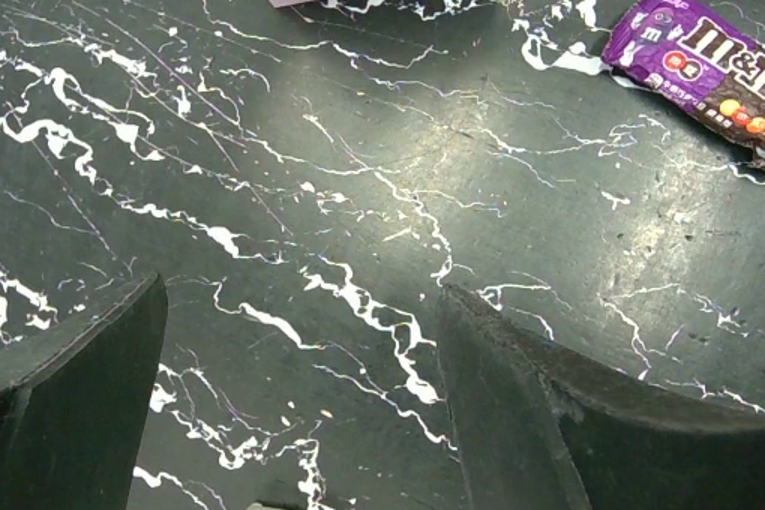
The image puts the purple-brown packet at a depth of 31 cm.
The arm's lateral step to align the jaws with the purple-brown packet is 22 cm to the right.
